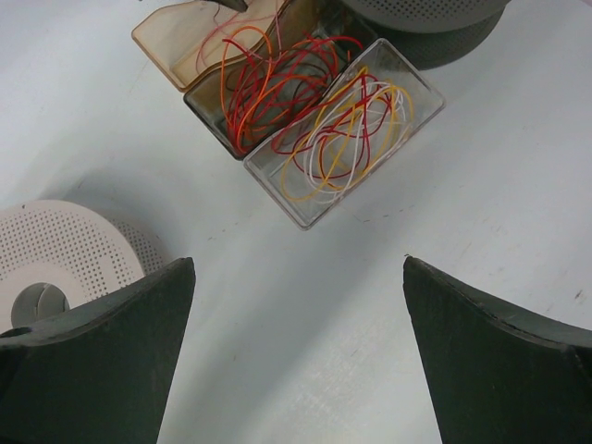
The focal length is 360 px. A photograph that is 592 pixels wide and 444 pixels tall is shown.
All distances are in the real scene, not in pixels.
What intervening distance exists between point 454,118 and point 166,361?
1.133 feet

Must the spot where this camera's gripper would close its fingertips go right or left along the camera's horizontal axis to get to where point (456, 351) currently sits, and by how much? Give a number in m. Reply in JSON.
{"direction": "right", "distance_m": 0.044}

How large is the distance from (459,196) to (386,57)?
5.82 inches

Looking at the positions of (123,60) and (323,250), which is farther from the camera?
(123,60)

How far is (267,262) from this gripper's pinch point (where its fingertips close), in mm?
215

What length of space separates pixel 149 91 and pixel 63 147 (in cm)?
11.3

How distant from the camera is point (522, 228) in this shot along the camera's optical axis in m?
0.34

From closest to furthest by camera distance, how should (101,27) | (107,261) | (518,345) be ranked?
(518,345)
(107,261)
(101,27)

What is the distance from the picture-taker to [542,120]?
352 millimetres

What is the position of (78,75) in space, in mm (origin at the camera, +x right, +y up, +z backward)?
(-246, 165, -397)

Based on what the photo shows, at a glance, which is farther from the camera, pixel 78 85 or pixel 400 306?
pixel 78 85

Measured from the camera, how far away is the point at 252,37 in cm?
38.3

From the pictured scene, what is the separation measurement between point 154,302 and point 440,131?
1.085ft

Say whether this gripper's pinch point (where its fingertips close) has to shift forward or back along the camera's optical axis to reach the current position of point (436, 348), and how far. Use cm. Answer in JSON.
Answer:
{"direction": "back", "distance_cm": 3.6}

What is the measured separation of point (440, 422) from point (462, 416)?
0.02 meters

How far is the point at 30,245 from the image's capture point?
313 millimetres

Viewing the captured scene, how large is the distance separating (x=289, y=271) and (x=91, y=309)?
10.70 inches

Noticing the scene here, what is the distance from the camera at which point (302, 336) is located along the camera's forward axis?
0.35 m

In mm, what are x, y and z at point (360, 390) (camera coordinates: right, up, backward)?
(57, -159, -343)

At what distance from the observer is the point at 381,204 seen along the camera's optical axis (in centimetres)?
35.7

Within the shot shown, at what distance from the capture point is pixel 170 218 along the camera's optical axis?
373mm

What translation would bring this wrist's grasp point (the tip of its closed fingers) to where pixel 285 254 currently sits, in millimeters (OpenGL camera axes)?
(-13, -13, -211)

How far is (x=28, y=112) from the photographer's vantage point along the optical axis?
0.40 metres

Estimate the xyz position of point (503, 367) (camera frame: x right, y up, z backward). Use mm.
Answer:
(43, -30, -76)

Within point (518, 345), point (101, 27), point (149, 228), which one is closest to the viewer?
point (518, 345)

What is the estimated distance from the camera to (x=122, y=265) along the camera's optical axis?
1.002ft

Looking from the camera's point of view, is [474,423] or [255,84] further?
[255,84]
